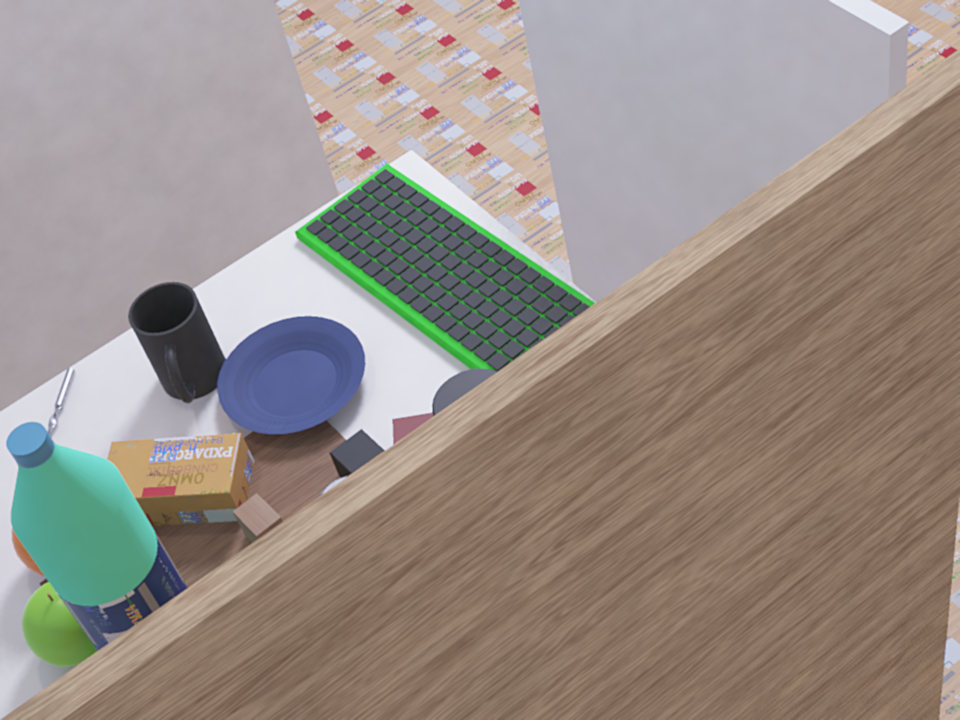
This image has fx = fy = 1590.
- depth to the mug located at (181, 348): 1.5 metres
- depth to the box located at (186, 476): 1.4 metres
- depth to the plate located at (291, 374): 1.5 metres
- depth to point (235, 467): 1.4 metres
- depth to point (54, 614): 1.3 metres
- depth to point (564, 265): 2.8 metres
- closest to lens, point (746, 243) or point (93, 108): point (746, 243)
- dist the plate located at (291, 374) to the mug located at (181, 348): 0.1 metres
